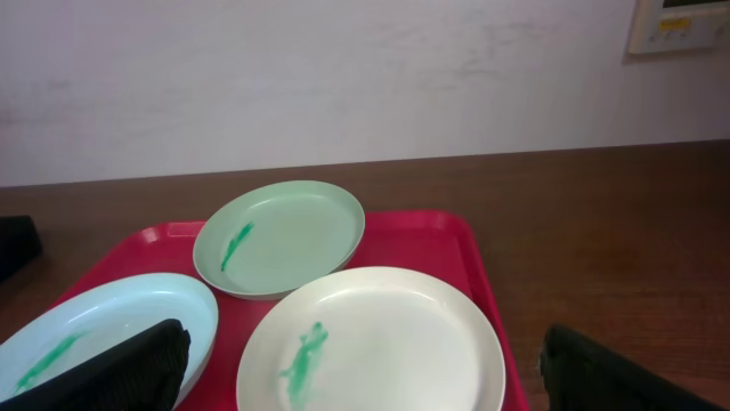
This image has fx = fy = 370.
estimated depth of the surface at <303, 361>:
28.5 cm
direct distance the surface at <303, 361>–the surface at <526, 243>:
25.9 cm
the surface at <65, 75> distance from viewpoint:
58.2 cm
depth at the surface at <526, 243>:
39.5 cm
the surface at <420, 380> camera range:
26.3 cm
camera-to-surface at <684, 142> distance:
57.9 cm
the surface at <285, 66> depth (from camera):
55.7 cm
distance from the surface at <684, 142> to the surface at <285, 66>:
63.6 cm
